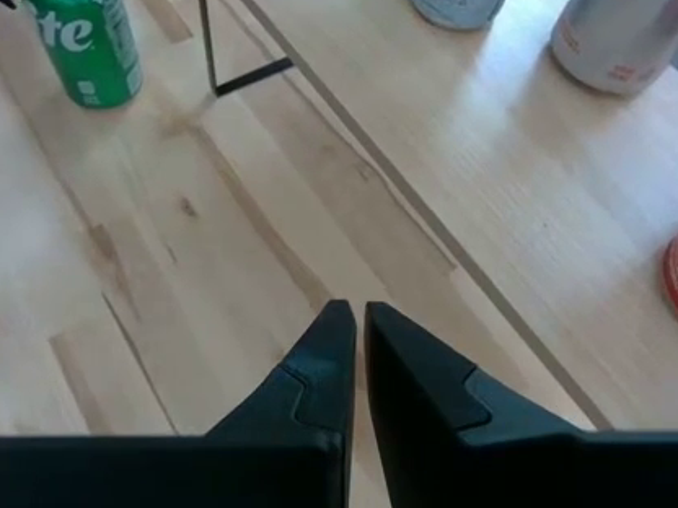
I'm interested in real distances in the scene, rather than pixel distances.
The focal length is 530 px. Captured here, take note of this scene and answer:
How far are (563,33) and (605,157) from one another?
7.5cm

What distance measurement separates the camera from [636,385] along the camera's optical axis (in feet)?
0.752

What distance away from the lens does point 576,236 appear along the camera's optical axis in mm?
259

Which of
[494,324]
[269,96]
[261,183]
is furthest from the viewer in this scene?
[269,96]

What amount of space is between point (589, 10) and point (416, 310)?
21.7 centimetres

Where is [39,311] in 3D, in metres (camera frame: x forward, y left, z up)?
(0.356, 0.206, -0.040)

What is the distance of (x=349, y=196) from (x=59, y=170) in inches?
9.07

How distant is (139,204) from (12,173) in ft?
0.341

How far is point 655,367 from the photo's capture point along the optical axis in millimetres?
234

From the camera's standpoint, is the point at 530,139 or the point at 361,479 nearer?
the point at 530,139

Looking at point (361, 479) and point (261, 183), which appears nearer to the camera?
point (361, 479)

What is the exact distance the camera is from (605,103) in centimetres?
30.1

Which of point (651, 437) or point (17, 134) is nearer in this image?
point (651, 437)

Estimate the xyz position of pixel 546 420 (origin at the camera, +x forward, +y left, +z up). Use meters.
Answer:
(0.063, -0.024, -0.019)

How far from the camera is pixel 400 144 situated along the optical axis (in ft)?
0.894

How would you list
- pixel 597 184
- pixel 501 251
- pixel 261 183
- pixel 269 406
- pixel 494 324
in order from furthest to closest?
pixel 261 183, pixel 494 324, pixel 597 184, pixel 501 251, pixel 269 406

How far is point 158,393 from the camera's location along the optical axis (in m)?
0.344

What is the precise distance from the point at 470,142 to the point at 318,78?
8.9cm

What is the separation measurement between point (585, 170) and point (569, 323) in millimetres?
88

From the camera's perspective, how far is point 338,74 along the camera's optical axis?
0.289 metres

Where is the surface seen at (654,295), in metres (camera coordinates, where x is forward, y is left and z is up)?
(0.249, -0.146, -0.019)

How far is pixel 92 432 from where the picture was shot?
12.94 inches

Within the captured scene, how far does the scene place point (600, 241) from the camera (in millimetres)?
259
